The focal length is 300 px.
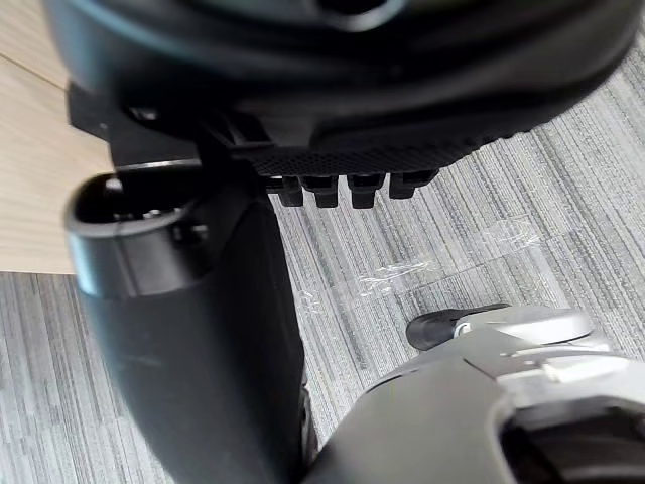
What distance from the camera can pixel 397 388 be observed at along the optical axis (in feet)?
0.323

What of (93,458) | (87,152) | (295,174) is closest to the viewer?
(295,174)

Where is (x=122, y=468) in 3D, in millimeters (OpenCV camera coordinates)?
(-506, 541, 728)

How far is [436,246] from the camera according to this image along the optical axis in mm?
552

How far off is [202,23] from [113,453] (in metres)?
1.029

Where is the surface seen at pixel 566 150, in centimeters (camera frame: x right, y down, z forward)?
(39.2, -15.8, 49.9)

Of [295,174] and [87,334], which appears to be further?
[87,334]

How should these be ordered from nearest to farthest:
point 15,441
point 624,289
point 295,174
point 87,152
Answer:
point 295,174 < point 624,289 < point 87,152 < point 15,441

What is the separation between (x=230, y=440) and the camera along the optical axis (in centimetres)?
5.7

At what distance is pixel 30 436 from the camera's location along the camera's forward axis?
0.847 metres

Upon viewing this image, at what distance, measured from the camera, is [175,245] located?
4.5 cm

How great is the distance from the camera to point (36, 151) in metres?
0.451

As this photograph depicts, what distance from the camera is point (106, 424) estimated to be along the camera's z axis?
0.756m

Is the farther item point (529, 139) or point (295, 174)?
point (529, 139)

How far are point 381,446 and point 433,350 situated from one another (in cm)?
6.9

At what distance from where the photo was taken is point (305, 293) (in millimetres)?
624

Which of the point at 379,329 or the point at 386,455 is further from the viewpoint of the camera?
the point at 379,329

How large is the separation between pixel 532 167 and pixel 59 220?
73.7cm

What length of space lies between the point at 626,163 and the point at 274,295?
0.642 m

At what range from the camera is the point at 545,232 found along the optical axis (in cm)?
49.9

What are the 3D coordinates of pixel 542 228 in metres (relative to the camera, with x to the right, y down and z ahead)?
(0.351, -0.030, 0.501)

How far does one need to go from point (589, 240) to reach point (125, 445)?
3.491 ft

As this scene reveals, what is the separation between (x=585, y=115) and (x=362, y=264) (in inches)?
17.60
